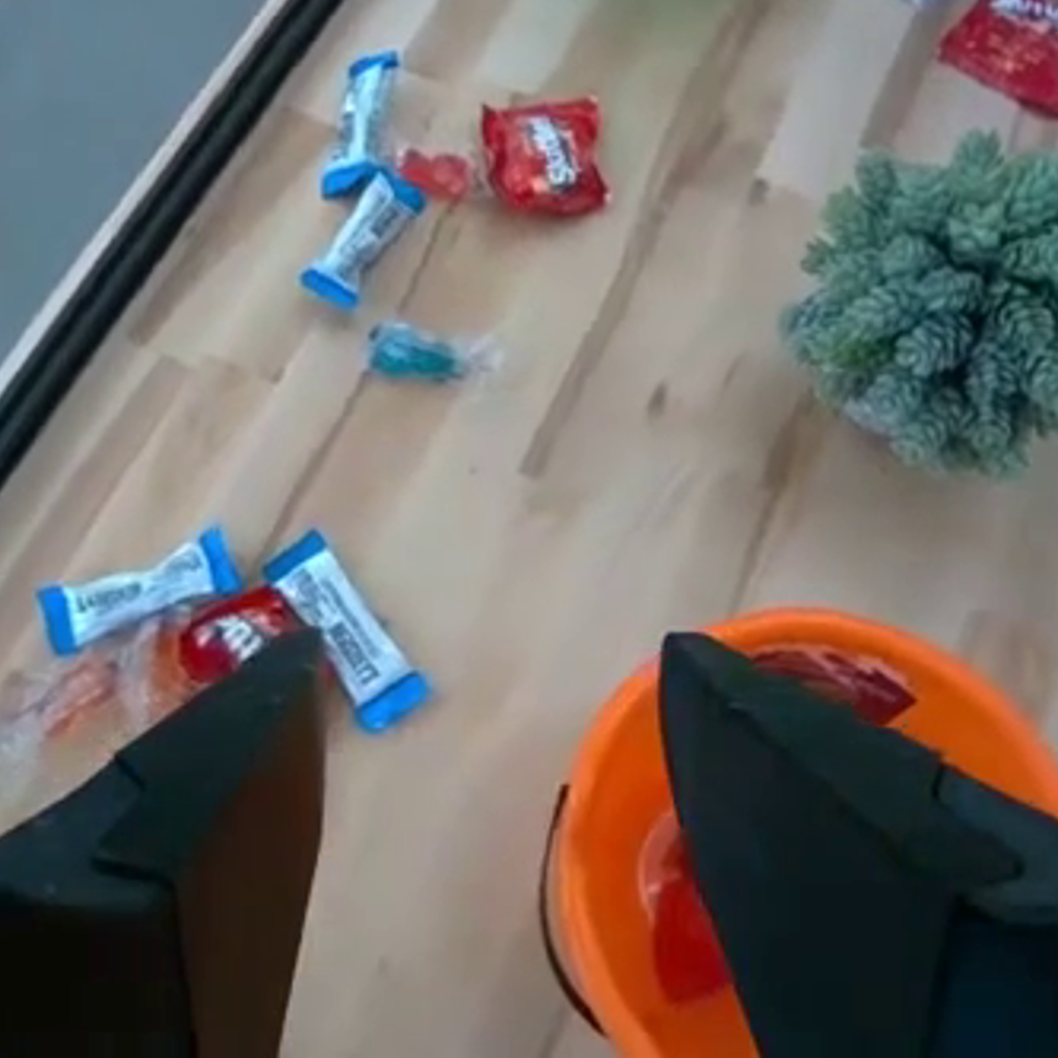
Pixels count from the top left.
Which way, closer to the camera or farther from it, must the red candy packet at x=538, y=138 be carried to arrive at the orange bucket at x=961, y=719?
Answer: closer
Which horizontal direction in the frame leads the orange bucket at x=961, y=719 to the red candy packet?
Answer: left
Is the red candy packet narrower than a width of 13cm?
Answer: yep
